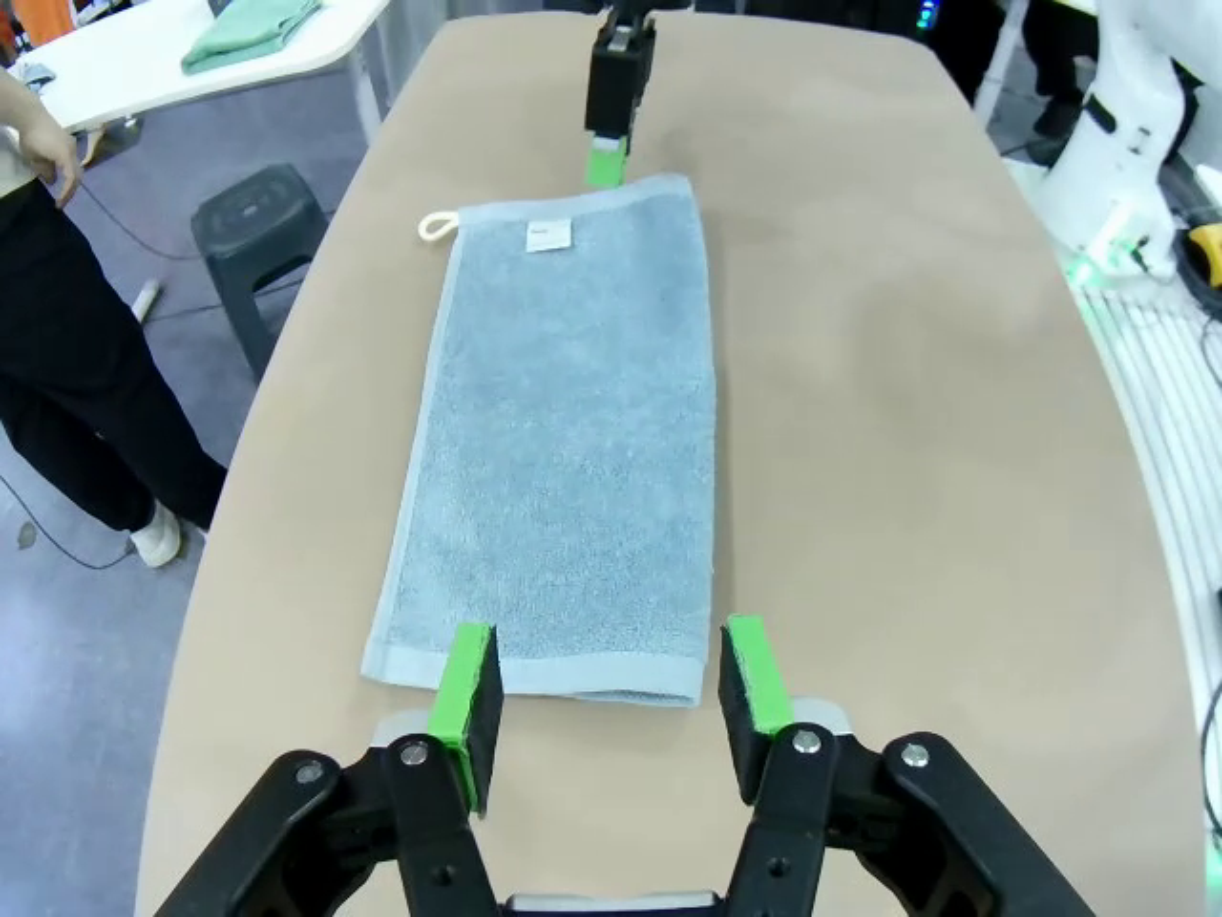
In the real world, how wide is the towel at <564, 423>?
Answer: 0.174 meters
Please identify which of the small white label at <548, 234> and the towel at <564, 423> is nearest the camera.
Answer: the towel
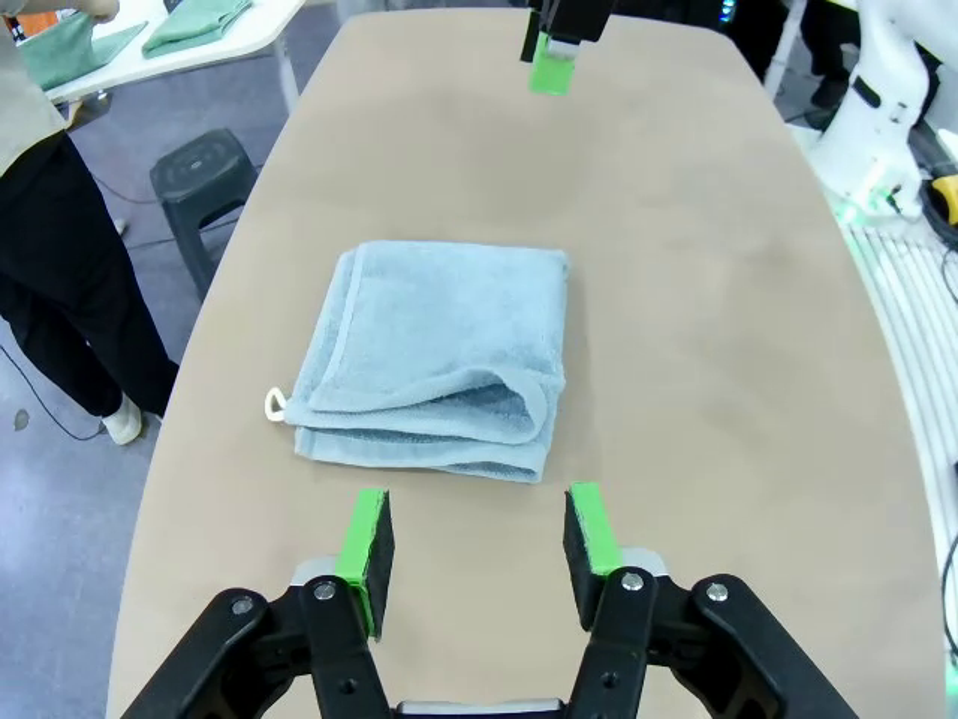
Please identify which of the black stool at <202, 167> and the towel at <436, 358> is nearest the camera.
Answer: the towel
